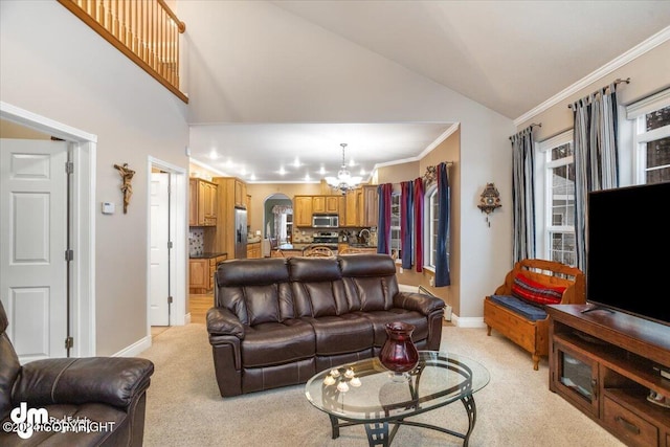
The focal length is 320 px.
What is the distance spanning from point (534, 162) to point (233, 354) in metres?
3.89

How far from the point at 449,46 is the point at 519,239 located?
7.97 feet

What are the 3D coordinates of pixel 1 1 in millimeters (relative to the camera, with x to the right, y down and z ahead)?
(-2164, -1440, 2107)

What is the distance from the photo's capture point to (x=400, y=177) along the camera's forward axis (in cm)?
699

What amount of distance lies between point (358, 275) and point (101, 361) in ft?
8.25

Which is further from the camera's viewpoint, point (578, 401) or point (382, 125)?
point (382, 125)

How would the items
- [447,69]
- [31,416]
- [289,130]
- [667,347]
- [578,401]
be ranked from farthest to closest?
[289,130] > [447,69] > [578,401] > [667,347] > [31,416]

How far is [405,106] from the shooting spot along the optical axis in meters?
4.40

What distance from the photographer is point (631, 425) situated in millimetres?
1968

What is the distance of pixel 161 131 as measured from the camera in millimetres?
3926

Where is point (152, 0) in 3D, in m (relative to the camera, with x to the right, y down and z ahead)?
(-2.14, -2.62, 3.81)

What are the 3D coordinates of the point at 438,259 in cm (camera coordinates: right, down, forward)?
(153, 53, 483)

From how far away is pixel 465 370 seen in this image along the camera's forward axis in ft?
7.16

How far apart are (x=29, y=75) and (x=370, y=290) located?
3395 mm

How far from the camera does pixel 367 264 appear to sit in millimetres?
3748

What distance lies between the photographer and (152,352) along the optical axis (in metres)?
3.55

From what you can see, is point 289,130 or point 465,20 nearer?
point 465,20

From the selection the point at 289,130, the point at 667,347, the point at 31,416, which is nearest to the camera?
the point at 31,416

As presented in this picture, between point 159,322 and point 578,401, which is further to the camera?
point 159,322

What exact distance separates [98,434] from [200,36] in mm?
4726

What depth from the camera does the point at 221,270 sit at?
3.16 m

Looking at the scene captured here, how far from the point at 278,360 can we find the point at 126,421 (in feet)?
4.08

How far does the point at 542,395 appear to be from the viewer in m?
2.64
